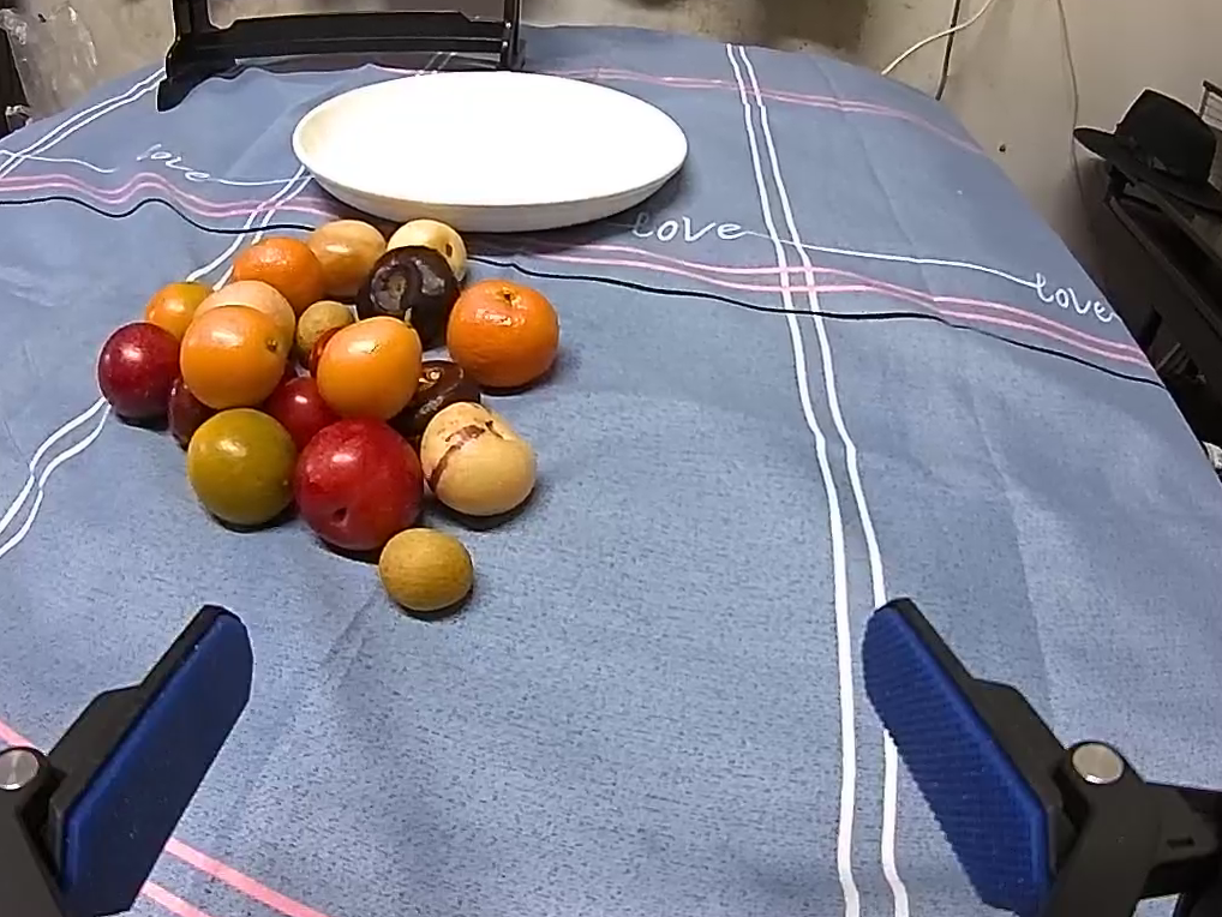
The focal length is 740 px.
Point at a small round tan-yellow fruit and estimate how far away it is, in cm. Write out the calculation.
Location: (425, 570)
Opposite edges: (378, 570), (472, 570)
Span in the image = 472 − 378 = 94 px
Real span ≈ 2.8 cm
Distance from the camera = focal length × real span / span in the image = 740 × 2.8 / 94 = 22.0 cm
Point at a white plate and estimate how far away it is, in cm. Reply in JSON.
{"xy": [465, 148], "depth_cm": 49.5}
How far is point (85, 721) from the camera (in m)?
0.07
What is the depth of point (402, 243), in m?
0.34
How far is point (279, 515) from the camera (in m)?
0.24
